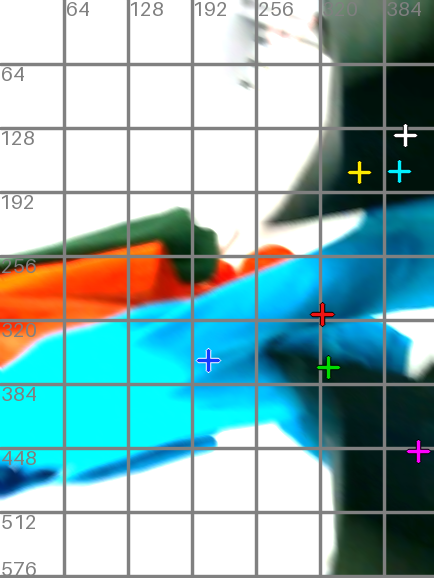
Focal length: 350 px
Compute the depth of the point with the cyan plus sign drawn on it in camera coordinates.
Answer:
approx. 8.0 centimetres
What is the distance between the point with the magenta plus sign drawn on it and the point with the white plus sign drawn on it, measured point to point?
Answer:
approx. 5.9 centimetres
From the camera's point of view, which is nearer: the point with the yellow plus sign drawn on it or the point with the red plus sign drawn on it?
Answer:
the point with the yellow plus sign drawn on it
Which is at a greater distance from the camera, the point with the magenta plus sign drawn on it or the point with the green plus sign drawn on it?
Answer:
the point with the green plus sign drawn on it
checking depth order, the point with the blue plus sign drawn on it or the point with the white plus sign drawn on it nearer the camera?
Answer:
the point with the white plus sign drawn on it
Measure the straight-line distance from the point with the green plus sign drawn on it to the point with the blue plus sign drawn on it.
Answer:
approx. 4.0 centimetres
